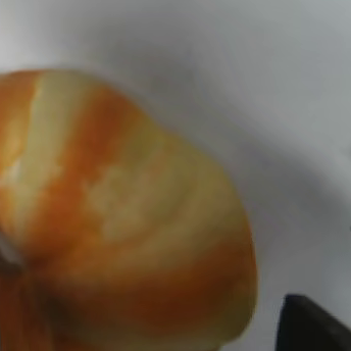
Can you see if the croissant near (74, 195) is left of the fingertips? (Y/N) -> Y
